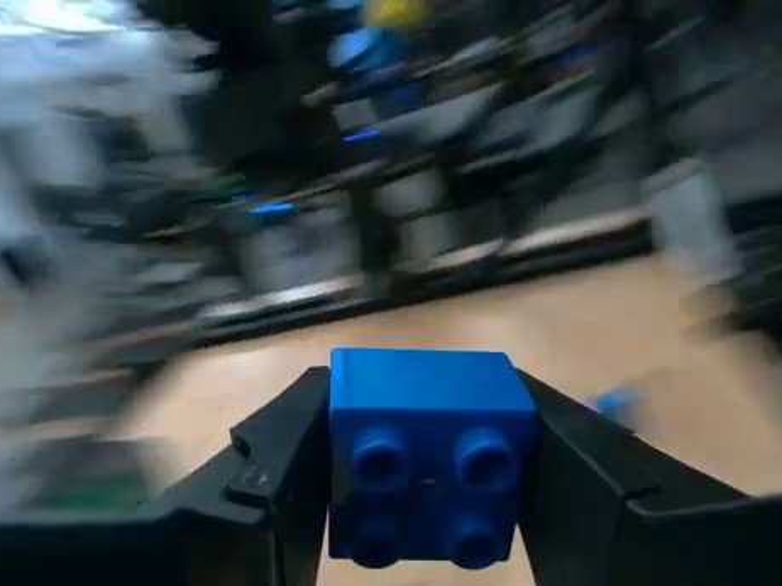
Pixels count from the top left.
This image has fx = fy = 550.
> I'm curious how wide the blue brick is.
3.0 cm
> What's the z-distance of the blue brick from the camera?
8.4 cm
